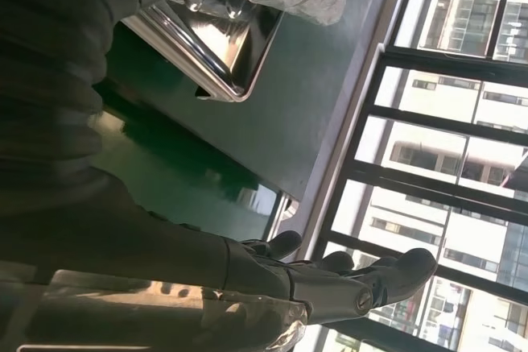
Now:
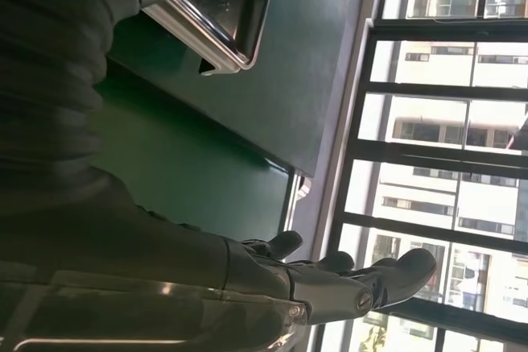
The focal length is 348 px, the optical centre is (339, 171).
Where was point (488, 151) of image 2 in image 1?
[481, 188]
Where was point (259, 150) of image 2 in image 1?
[248, 172]
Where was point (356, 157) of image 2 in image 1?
[349, 177]
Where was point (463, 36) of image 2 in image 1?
[470, 73]
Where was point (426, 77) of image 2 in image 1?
[429, 107]
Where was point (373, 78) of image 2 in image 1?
[377, 102]
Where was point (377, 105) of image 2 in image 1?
[377, 128]
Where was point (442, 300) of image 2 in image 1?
[417, 332]
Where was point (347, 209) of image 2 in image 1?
[334, 228]
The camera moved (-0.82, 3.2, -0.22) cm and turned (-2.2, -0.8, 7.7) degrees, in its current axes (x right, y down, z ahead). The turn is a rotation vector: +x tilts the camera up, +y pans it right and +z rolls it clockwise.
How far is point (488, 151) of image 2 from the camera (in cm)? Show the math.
Same point in image 1: (481, 188)
Lens distortion: small
Without the rotation = (481, 188) rotated by (2.2, 0.8, -7.7) degrees = (487, 155)
Shift in y = 155 - 151 = 4 px, too small to triangulate
Estimated depth ≈ 257.1 cm
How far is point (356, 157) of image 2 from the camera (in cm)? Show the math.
Same point in image 1: (349, 177)
Lens distortion: small
Without the rotation = (349, 177) rotated by (2.2, 0.8, -7.7) degrees = (354, 162)
Shift in y = 162 - 157 = 5 px, too small to triangulate
Estimated depth ≈ 287.3 cm
